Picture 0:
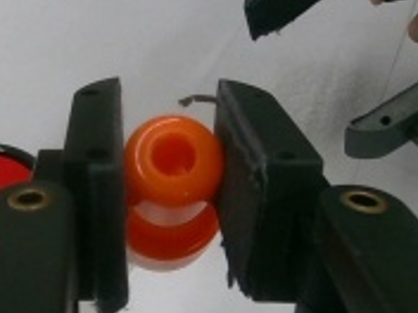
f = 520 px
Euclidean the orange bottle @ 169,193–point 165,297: 11.6 cm
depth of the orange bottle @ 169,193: 10.2 cm
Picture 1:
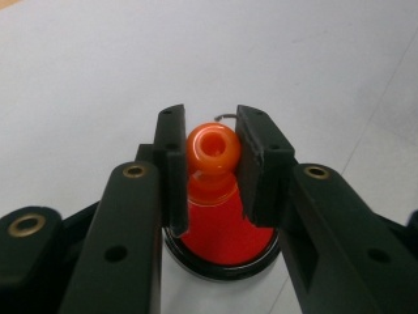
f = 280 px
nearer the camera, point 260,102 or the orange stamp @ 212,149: the orange stamp @ 212,149
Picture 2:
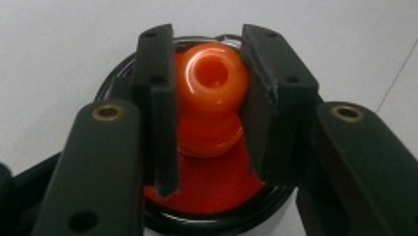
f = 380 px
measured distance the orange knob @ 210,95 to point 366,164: 4.7 cm
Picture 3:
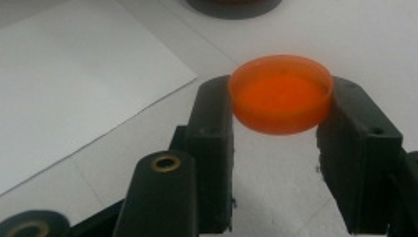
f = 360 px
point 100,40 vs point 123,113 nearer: point 123,113
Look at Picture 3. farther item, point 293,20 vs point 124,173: point 293,20
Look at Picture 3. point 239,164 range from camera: 15.7 cm
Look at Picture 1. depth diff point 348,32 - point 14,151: 11.9 cm
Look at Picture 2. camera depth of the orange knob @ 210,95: 10.1 cm
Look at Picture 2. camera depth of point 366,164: 6.4 cm
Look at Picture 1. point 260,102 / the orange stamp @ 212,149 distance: 12.0 cm
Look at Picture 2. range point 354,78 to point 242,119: 6.4 cm
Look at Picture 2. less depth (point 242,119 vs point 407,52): point 242,119
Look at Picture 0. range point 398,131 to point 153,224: 10.1 cm
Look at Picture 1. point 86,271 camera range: 4.6 cm
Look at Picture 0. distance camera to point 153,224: 10.8 cm
